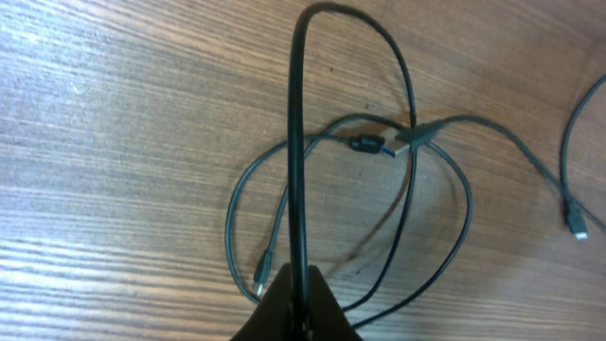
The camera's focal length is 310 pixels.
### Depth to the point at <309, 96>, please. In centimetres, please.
19.5

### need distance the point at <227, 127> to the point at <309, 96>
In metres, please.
0.054

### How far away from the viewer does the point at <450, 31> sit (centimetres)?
21.4

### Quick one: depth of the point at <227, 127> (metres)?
0.184

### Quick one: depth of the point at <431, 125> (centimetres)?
22.4

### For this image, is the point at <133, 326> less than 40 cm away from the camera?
yes

